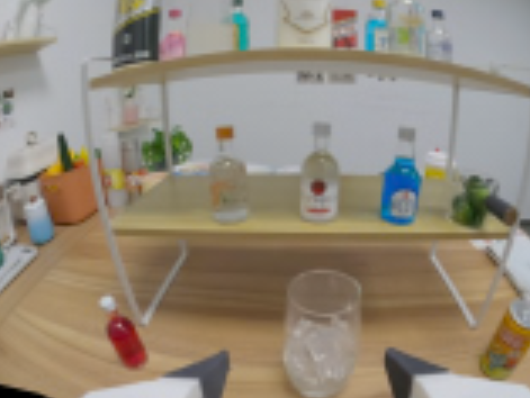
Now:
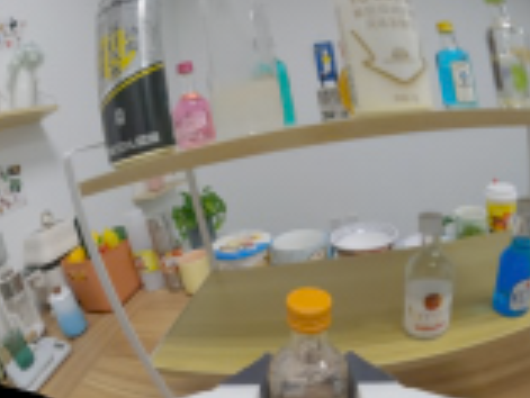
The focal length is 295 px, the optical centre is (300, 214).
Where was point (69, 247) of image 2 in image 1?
[48, 163]
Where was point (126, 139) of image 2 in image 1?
[128, 53]
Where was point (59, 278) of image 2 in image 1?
[35, 190]
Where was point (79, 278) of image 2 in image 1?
[53, 190]
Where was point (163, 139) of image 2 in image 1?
[151, 56]
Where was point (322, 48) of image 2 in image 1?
hidden
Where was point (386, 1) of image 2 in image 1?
out of view
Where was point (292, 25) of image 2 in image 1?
out of view
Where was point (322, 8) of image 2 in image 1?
out of view
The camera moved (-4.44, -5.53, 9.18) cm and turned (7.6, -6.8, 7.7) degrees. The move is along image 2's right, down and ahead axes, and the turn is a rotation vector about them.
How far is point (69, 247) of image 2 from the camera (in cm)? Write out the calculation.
In image 1: (48, 163)
Lens distortion: too large to triangulate
Depth by eye ≈ 62.9 cm
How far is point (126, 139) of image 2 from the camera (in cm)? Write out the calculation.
In image 1: (128, 53)
Lens distortion: too large to triangulate
Depth by eye ≈ 16.7 cm
